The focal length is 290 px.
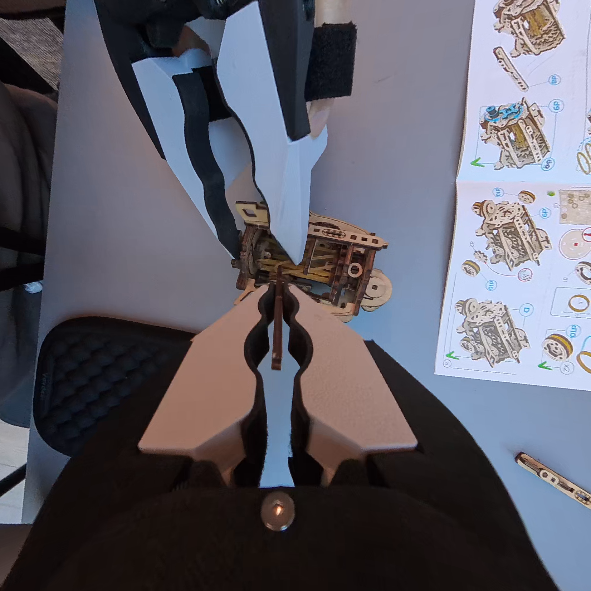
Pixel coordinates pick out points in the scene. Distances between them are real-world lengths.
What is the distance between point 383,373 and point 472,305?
0.18 meters

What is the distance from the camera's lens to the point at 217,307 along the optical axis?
246 millimetres

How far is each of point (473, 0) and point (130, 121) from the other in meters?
0.28

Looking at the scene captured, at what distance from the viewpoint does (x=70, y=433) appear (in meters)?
0.23

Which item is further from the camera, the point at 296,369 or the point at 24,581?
the point at 296,369

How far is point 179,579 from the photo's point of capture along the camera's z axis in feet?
0.13

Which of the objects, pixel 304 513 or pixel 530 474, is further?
pixel 530 474

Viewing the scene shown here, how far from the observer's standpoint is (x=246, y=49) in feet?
0.34

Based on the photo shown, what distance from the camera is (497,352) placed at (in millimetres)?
231

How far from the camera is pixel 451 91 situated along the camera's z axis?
0.23m

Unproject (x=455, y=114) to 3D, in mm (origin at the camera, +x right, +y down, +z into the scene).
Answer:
(121, -137, 234)

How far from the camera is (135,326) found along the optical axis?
241 millimetres

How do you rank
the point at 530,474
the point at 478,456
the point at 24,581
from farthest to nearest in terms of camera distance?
the point at 530,474, the point at 478,456, the point at 24,581

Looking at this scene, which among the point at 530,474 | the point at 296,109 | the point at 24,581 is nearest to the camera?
the point at 24,581

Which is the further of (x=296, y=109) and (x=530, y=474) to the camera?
(x=530, y=474)

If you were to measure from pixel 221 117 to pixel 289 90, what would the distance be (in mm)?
64

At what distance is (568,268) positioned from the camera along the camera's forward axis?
0.736 feet

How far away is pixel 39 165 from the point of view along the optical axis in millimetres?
277

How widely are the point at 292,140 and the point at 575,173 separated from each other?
235 mm

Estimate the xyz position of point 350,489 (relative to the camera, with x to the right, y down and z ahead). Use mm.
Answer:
(10, 36, 52)

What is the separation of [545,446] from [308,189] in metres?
0.27

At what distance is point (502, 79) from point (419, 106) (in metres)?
0.06

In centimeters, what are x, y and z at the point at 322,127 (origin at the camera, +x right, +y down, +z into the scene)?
(1.3, -8.5, 15.3)
